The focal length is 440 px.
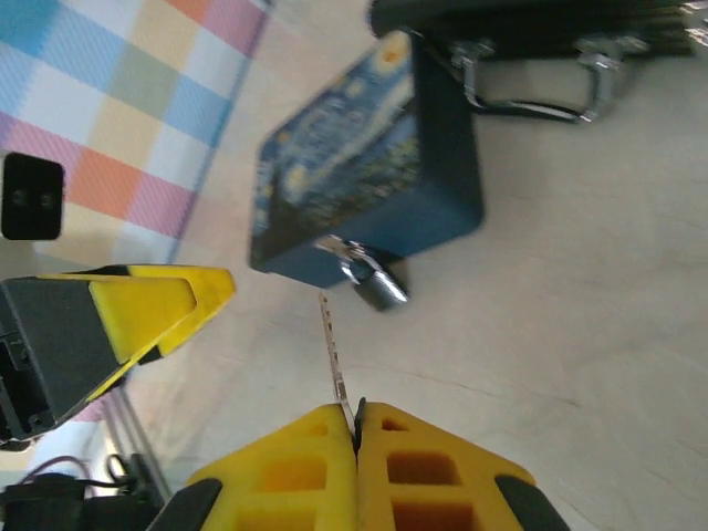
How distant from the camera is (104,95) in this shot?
0.664 m

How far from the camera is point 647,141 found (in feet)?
0.737

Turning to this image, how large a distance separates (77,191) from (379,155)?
59.9 centimetres

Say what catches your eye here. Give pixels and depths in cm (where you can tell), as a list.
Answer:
- blue swirl-painted box (354, 166): 27.8 cm
- small dark grey metal padlock (376, 283): 30.6 cm
- thin silvery metal key (332, 349)

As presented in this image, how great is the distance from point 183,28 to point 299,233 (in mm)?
600

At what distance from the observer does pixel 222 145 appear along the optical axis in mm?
687

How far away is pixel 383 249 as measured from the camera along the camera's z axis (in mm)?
308

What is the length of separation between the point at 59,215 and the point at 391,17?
260 millimetres

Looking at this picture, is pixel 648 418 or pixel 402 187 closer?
pixel 648 418

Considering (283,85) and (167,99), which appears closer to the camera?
(283,85)

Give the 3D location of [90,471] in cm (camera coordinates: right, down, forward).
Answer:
(-43.2, 34.2, 71.8)

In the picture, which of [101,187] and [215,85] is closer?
[101,187]

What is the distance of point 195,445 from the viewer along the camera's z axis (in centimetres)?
47.8

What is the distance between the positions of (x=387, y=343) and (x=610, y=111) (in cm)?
20.0

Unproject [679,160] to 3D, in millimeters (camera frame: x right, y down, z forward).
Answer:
(162, -52, 211)

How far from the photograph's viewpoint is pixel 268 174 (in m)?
0.366

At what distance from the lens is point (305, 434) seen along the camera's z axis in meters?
0.077

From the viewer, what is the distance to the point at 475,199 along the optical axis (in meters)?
0.277
